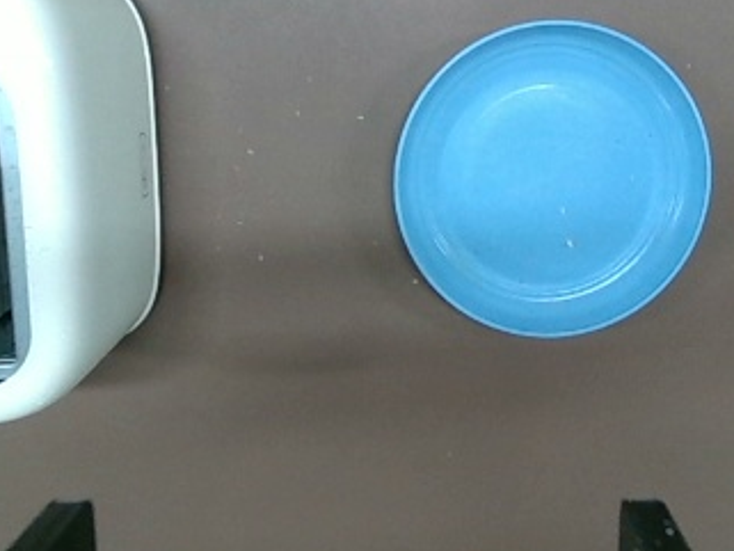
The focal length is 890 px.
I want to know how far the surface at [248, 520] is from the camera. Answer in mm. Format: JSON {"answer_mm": 623}
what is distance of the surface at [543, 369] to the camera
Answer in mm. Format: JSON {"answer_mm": 596}
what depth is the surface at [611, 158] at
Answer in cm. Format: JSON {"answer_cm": 55.3}
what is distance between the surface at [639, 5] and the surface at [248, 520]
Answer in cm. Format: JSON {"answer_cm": 42.7}
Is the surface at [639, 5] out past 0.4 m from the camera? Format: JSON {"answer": true}
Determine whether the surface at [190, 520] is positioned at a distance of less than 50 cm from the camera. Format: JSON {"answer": false}
